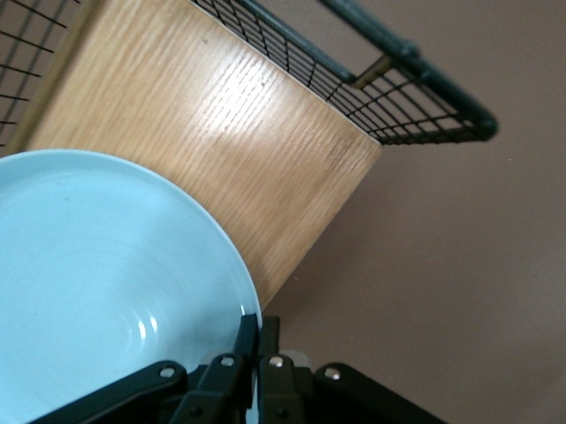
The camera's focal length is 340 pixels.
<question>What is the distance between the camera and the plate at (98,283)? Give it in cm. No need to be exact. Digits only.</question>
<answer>17</answer>
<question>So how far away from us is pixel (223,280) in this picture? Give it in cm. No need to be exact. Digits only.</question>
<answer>16</answer>
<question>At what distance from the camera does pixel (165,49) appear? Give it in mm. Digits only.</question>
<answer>158</answer>
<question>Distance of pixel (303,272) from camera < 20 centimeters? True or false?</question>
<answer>False.</answer>
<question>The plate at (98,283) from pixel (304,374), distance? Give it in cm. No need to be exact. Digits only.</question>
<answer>11</answer>
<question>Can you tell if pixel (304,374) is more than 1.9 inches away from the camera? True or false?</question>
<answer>True.</answer>
